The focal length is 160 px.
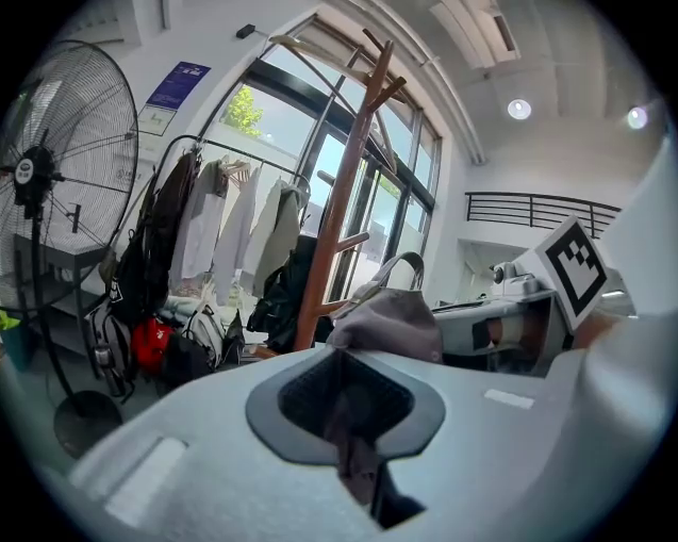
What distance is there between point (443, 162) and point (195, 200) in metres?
4.000

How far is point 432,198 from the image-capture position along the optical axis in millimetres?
2646

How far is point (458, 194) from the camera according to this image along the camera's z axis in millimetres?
2851

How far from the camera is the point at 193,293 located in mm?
1395

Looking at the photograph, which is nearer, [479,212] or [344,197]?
[344,197]

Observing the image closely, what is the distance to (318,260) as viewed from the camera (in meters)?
0.239

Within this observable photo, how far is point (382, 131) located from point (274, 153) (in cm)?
131.8

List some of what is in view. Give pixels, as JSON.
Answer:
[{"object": "balcony railing", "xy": [542, 207]}]

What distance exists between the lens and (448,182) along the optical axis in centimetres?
252.5

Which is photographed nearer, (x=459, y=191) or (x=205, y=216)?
(x=205, y=216)

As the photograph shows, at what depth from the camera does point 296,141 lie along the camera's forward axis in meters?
1.287

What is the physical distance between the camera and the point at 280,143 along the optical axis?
3.975ft

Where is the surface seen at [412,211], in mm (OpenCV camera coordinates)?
(1219, -993, 2442)

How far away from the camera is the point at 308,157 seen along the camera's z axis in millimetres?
1321

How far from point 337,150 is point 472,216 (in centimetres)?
360.8

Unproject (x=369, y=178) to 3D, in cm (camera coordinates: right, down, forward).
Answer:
(37.8, -113.7, 179.1)

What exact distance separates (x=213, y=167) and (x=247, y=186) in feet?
0.712

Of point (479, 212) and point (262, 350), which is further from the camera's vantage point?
point (479, 212)
